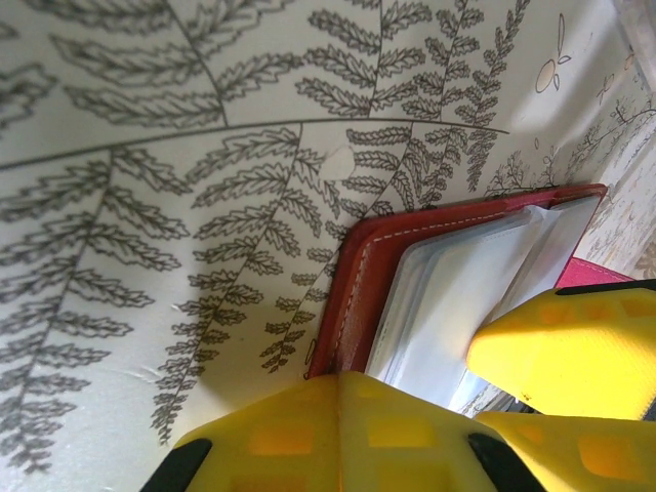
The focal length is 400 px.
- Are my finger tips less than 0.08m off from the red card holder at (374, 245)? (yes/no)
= yes
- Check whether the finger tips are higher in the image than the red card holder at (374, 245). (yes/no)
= no
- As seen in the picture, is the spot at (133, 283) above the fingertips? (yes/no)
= yes
